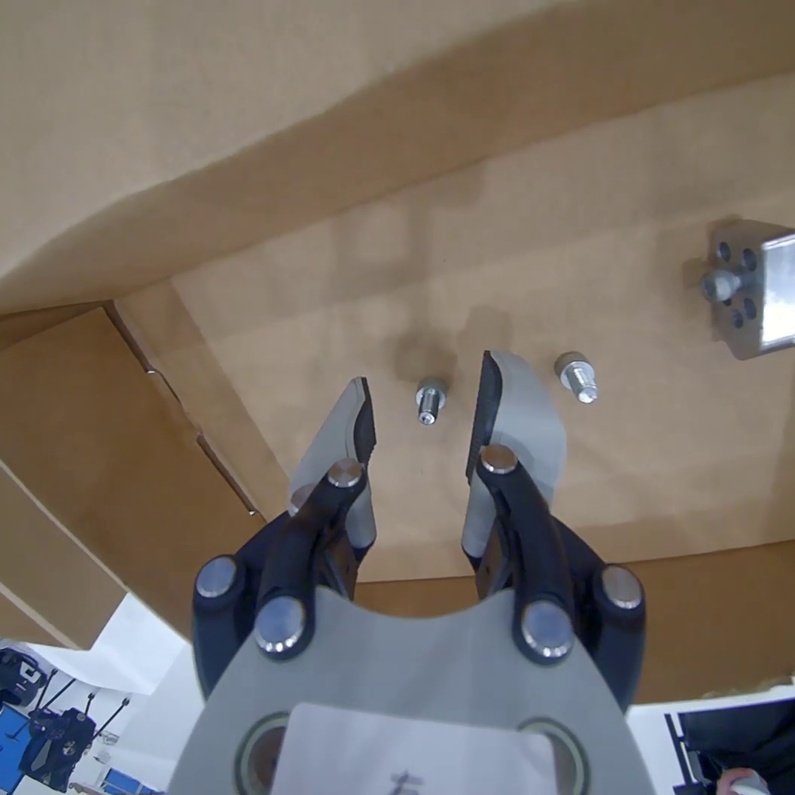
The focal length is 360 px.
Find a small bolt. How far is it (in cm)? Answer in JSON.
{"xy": [431, 401], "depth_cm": 14.1}
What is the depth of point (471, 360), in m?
0.14
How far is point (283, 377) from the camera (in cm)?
15.4
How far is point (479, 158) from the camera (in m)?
0.11
